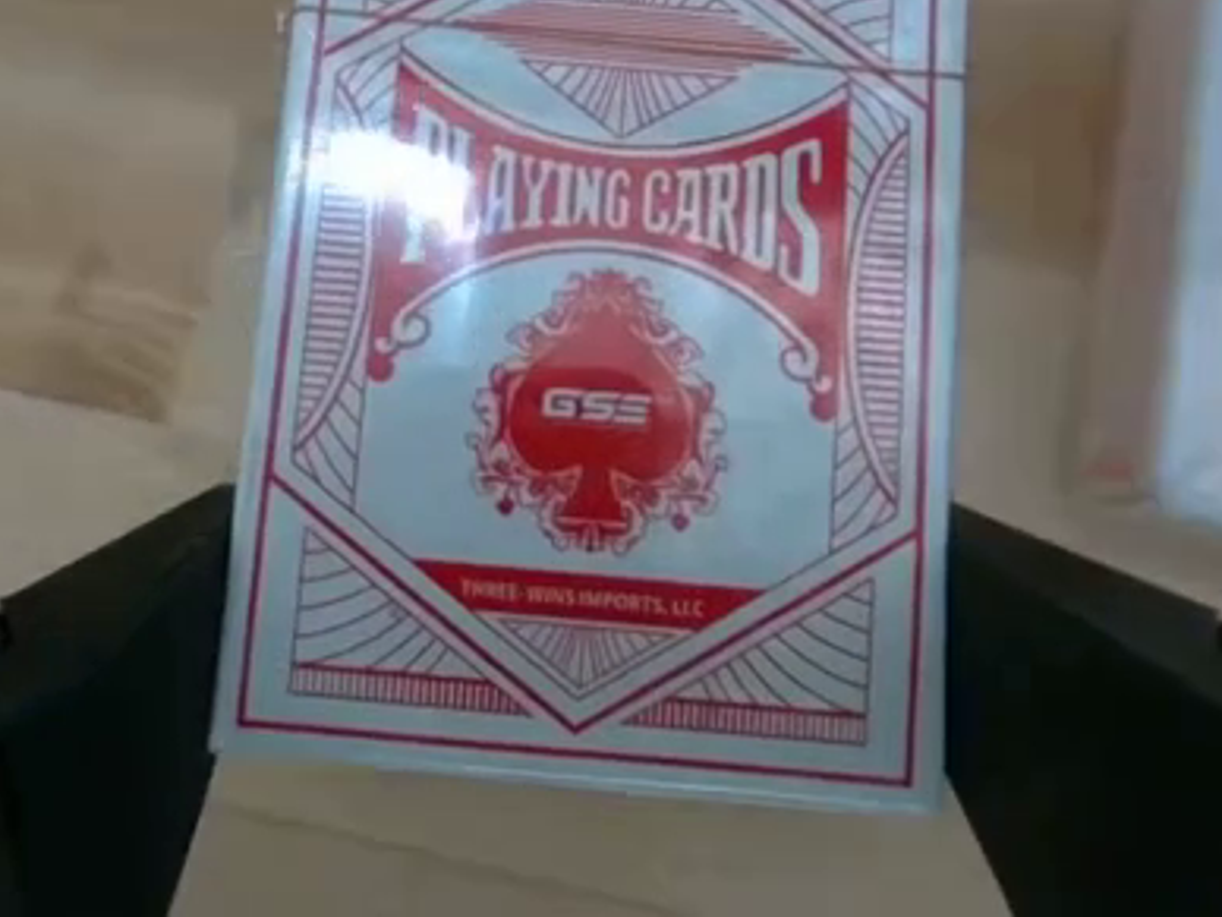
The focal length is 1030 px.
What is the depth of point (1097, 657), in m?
0.073
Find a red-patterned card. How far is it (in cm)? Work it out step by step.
Location: (590, 537)
Edges: (267, 288), (948, 343)
Span in pixels = √((948 - 267)² + (343 - 288)²) = 683 px
Actual span ≈ 6.6 cm
Distance = focal length · actual span / span in pixels = 1030 · 6.6 / 683 = 10.0 cm
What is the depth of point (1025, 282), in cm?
13.1
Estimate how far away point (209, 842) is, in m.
0.124
